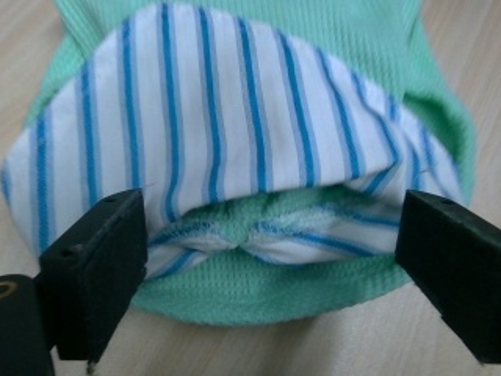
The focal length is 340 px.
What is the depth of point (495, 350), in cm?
6.5
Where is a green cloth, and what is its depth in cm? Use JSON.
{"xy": [237, 292], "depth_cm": 10.2}
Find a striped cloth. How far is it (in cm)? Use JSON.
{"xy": [212, 113], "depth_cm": 9.7}
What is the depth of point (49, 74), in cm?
13.6
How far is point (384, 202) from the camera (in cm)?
9.7
